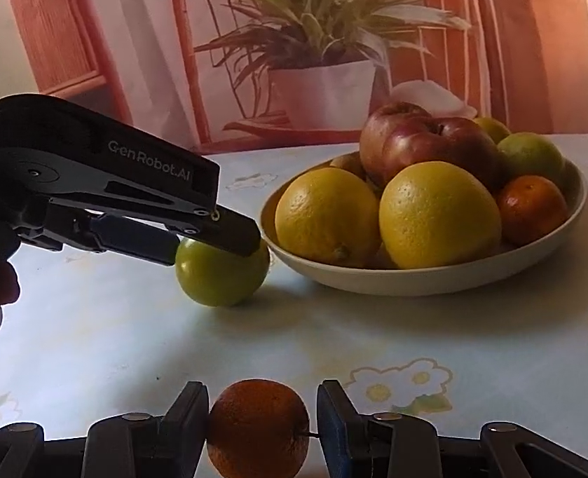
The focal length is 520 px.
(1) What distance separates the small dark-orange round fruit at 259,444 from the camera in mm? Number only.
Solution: 121
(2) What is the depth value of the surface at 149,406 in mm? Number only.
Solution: 216
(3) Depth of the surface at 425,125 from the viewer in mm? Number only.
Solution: 283
